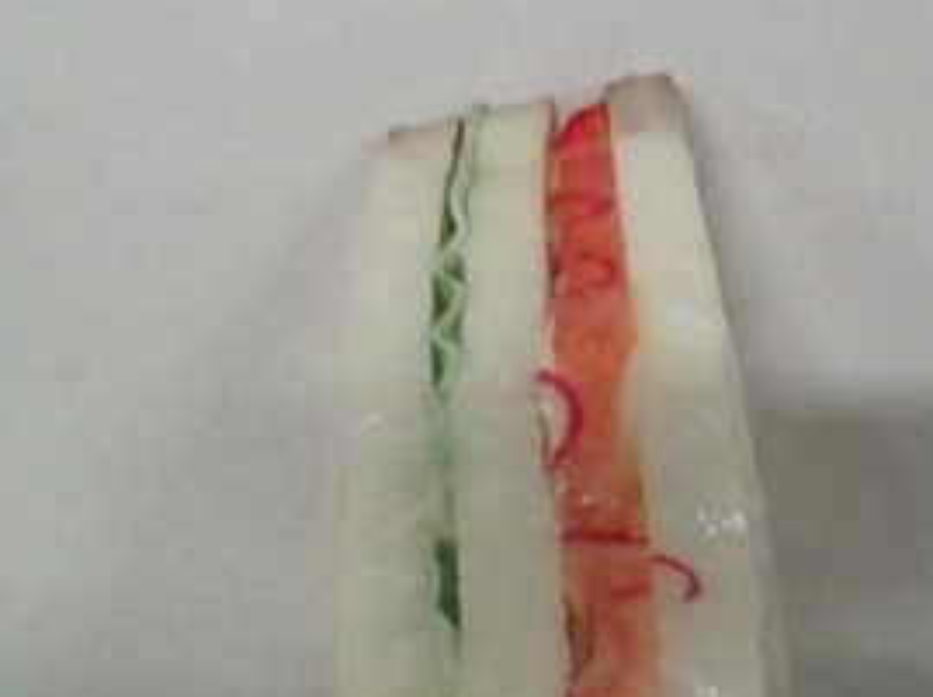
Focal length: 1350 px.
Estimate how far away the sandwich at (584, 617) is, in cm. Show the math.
Real size ~ 5.2 cm
Edge pixels: (338, 617), (778, 617)
Size in the image = 778 - 338 = 440 px
Distance from the camera = focal length * real size / size in the image = 1350 * 5.2 / 440 = 16.0 cm
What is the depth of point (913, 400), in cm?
21.7
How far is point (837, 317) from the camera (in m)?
0.217
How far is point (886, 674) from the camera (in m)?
0.223
